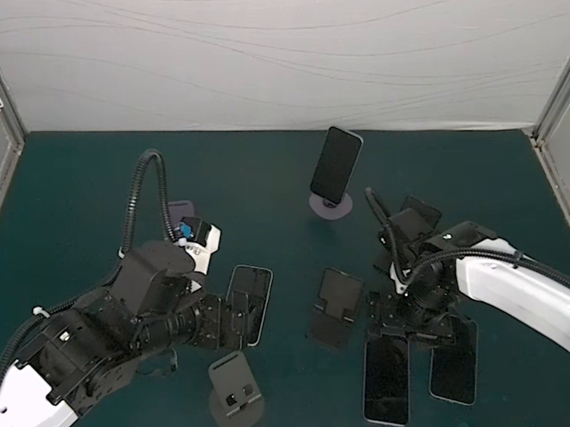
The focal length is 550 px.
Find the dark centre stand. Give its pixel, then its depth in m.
(334, 313), 0.915 m
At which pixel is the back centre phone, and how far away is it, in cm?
(338, 157), 100.2 cm
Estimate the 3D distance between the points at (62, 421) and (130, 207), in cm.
19.4
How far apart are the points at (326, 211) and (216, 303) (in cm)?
53.1
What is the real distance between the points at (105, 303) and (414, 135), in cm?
93.6
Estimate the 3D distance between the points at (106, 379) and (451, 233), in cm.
42.2
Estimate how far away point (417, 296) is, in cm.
74.0
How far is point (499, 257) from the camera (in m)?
0.590
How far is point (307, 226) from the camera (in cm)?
114.0
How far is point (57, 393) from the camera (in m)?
0.464
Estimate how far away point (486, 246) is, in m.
0.633
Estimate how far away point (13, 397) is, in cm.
46.2
